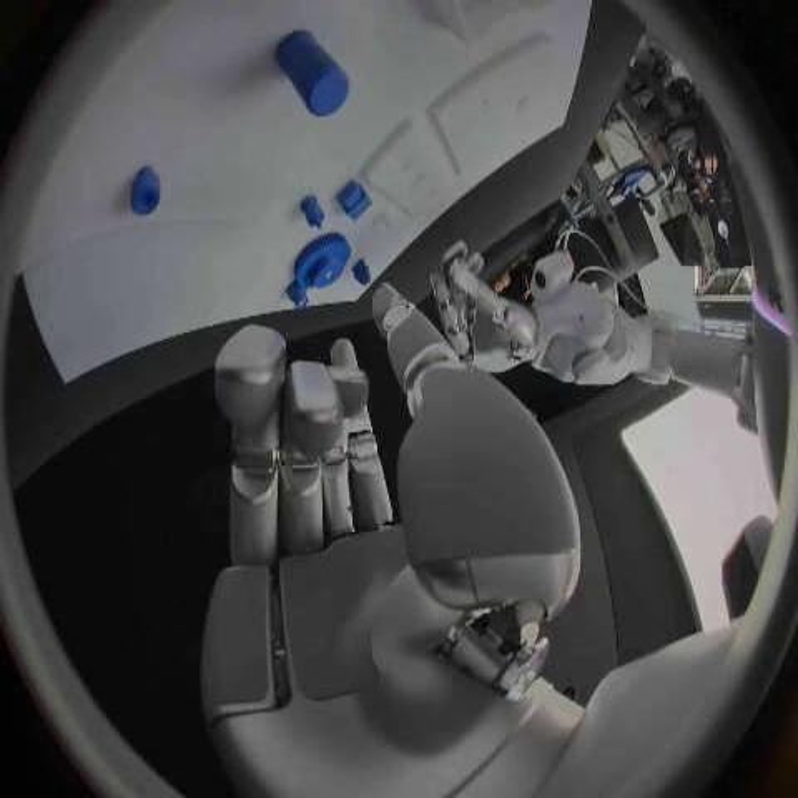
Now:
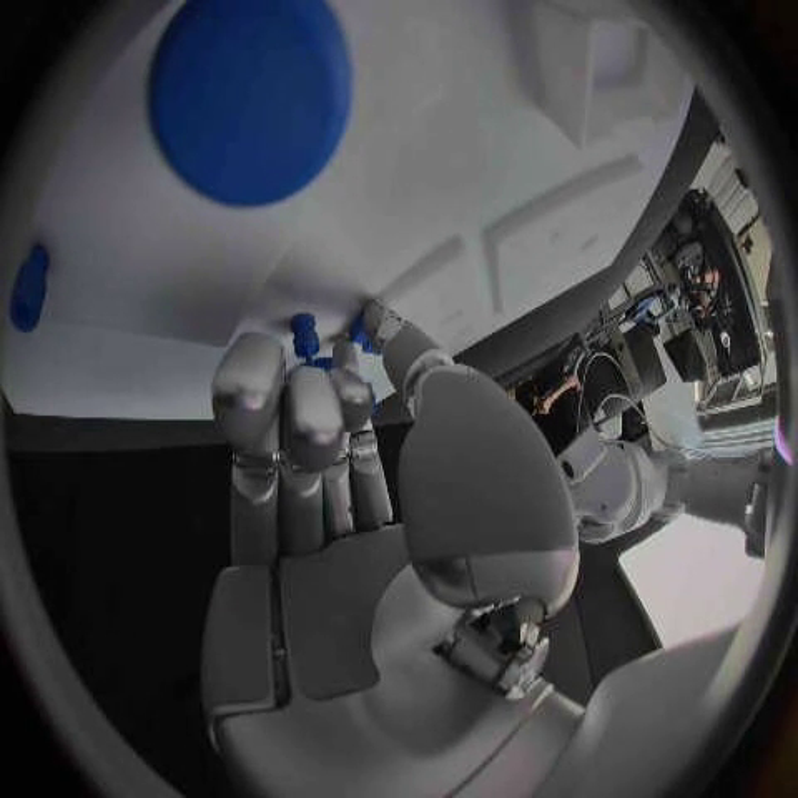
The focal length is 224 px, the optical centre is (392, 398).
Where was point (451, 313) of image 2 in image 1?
[416, 178]
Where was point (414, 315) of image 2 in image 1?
[386, 182]
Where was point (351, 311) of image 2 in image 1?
[339, 190]
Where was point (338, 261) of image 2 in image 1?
[326, 154]
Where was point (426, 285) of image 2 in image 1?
[390, 157]
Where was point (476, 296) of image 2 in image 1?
[433, 161]
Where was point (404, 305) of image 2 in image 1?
[377, 175]
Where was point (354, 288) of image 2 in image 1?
[340, 171]
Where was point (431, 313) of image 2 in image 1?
[399, 180]
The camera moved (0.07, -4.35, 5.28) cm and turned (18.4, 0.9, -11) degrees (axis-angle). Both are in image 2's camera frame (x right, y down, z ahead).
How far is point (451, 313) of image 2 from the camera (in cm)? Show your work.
In image 1: (416, 178)
Lens distortion: too large to triangulate
Estimated depth ≈ 15.3 cm
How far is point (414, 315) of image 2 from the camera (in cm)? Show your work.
In image 1: (386, 182)
Lens distortion: too large to triangulate
Estimated depth ≈ 13.5 cm
